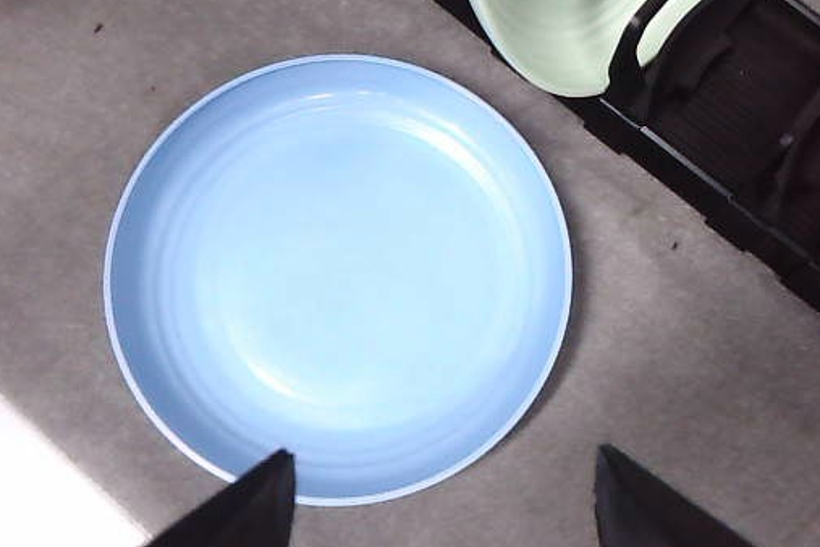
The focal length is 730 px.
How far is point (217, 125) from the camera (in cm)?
33.8
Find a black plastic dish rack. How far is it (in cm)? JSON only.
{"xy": [764, 122], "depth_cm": 35.7}
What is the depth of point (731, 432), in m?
0.332
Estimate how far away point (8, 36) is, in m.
0.362
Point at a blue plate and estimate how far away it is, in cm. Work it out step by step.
Pixel: (340, 266)
Opposite edges: (105, 279), (570, 279)
Apparent size = 570 - 105 = 465 px
True size ~ 20.1 cm
Depth = focal length * true size / apparent size = 730 * 20.1 / 465 = 31.6 cm
